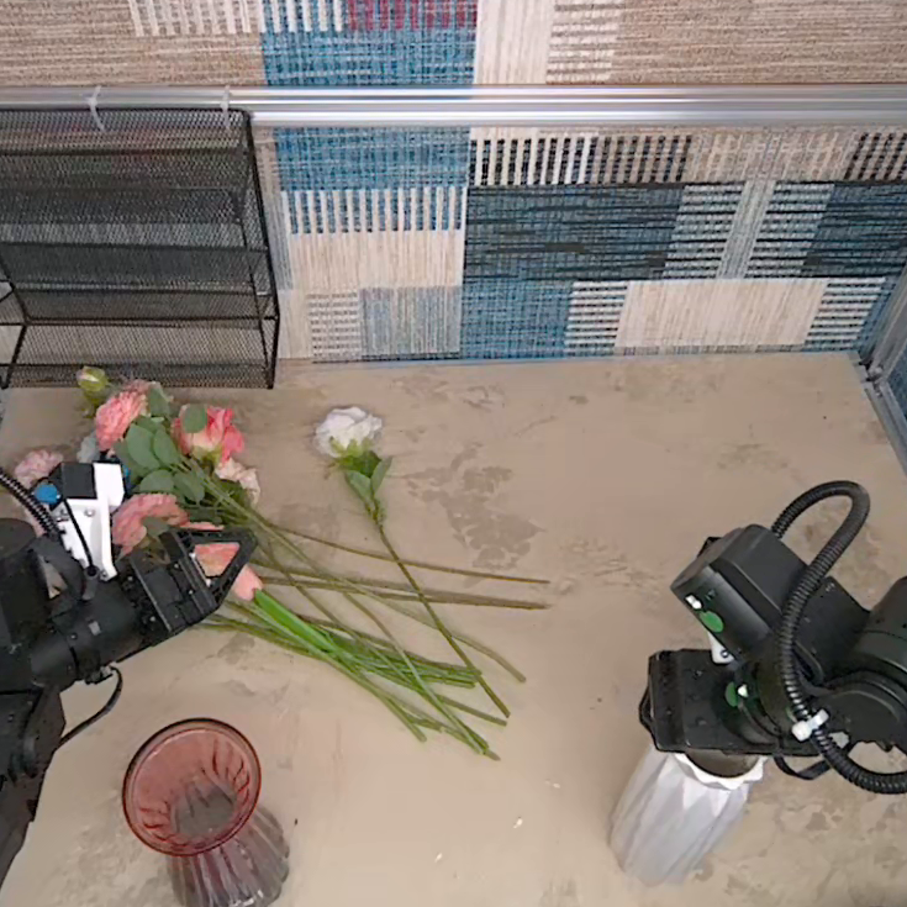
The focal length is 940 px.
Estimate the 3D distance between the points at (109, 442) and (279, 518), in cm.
20.9
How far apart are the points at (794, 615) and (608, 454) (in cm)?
63.6
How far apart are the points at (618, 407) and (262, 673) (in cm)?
57.9
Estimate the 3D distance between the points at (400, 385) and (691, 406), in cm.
37.8
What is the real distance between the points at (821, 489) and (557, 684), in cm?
40.1
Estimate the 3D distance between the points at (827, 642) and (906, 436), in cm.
84.2
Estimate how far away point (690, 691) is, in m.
0.622
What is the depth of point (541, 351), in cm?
127.2
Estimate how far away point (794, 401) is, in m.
1.219
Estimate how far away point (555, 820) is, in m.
0.856
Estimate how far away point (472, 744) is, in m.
0.895
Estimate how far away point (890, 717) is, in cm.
45.6
